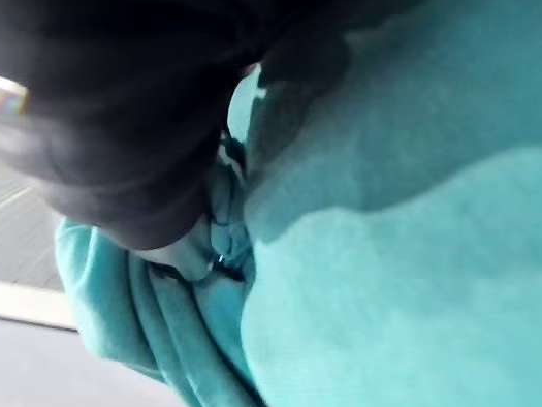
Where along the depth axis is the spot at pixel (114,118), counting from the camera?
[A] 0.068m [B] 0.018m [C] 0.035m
[A]
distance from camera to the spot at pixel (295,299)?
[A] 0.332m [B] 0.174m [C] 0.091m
[C]
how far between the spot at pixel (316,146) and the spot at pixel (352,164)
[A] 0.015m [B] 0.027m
[A]
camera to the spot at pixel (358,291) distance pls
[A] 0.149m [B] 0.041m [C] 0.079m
[C]
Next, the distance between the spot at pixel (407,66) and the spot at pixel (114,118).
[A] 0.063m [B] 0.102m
[A]
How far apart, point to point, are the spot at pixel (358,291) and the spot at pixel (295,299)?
0.019m.
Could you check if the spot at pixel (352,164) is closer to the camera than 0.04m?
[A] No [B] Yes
[A]
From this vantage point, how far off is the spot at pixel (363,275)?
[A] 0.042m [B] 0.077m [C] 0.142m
[B]
